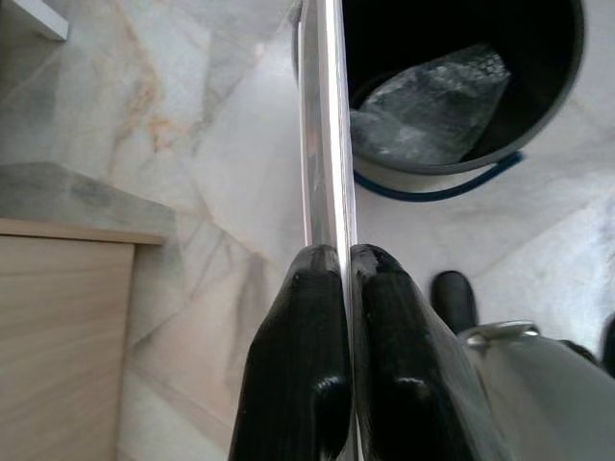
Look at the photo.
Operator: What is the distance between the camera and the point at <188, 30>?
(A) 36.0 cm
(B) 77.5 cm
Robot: B
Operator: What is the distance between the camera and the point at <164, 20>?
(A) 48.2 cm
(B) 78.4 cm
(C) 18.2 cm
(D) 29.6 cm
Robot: B
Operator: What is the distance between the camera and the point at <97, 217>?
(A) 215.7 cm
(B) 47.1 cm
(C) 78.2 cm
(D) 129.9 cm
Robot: C
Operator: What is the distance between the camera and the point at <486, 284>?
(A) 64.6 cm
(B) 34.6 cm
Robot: A
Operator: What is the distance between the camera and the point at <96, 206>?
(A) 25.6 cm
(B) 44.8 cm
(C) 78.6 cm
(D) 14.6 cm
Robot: C
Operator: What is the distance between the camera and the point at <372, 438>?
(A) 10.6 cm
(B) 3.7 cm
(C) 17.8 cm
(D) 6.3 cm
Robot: D
